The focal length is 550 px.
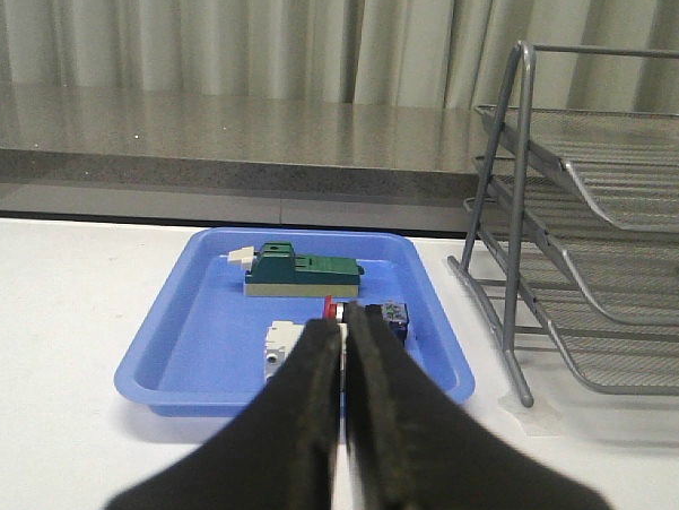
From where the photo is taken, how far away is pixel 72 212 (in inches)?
29.60

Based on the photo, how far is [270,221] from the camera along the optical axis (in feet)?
2.503

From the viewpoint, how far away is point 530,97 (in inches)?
17.52

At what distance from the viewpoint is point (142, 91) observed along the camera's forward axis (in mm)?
1255

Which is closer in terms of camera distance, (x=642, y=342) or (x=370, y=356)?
(x=370, y=356)

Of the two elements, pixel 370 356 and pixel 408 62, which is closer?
pixel 370 356

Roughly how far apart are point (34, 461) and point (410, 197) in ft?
1.706

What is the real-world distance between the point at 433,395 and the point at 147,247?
651 mm

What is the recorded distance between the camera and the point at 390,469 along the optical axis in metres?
0.064

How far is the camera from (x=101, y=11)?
123.1 centimetres

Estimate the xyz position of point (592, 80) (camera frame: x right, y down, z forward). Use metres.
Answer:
(0.608, -0.418, 1.316)

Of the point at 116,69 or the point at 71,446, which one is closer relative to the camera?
the point at 71,446

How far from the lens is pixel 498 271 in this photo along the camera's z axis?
65.7cm

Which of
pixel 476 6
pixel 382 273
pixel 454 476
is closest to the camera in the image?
pixel 454 476

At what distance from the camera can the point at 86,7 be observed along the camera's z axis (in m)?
1.203

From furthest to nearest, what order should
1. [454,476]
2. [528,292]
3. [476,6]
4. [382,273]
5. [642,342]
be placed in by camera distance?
1. [476,6]
2. [382,273]
3. [642,342]
4. [528,292]
5. [454,476]

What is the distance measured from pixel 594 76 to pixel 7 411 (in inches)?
53.25

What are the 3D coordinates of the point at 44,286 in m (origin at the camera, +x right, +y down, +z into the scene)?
(-0.305, 0.032, 0.583)

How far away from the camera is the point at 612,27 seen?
121.8 centimetres

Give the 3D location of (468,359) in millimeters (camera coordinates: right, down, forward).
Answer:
(115, 92, 500)

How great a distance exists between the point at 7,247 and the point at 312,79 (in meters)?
0.815

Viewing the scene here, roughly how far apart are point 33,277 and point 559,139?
1.984 feet

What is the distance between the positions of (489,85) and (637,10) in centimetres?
33.8
